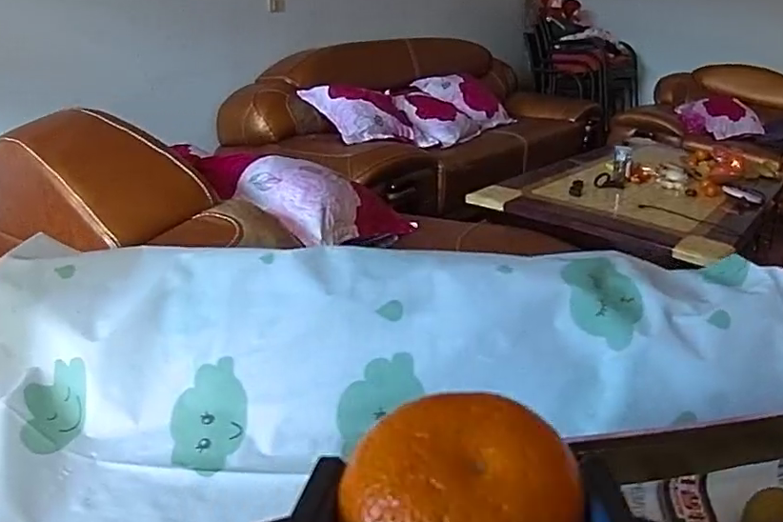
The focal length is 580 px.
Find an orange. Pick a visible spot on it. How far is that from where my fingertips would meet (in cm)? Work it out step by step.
Where the fingertips would meet: pixel (459, 476), depth ≈ 13.1 cm
Orange: pixel (458, 496), depth ≈ 9.3 cm
Ahead = object depth - fingertip depth = 9.3 - 13.1 = -3.8 cm
Right of the fingertips ≈ 0.0 cm
Down from the fingertips ≈ -0.7 cm
Distance = √(ahead² + right² + down²) = √((-3.8)² + 0.0² + (-0.7)²) = 3.9 cm
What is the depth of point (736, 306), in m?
0.291
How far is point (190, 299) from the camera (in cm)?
30.3
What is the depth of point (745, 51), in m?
3.505
